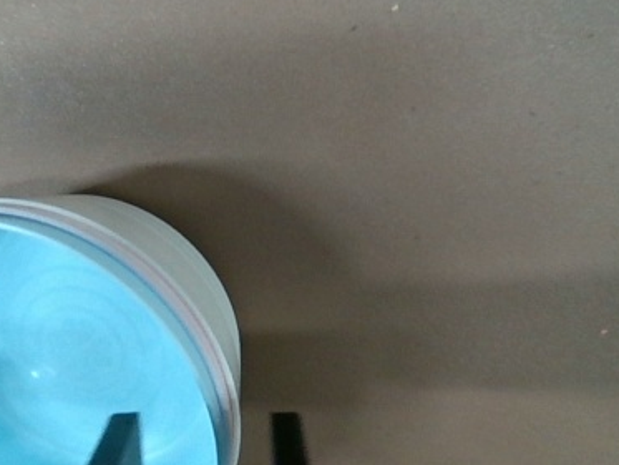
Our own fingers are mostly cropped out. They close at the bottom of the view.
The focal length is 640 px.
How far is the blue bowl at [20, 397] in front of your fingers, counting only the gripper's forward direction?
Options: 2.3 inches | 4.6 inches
2.3 inches
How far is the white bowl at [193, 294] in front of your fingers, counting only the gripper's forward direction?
0.3 inches
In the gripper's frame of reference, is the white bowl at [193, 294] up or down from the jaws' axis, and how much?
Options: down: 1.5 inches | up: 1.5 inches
up: 1.5 inches
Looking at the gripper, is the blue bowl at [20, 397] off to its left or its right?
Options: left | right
left
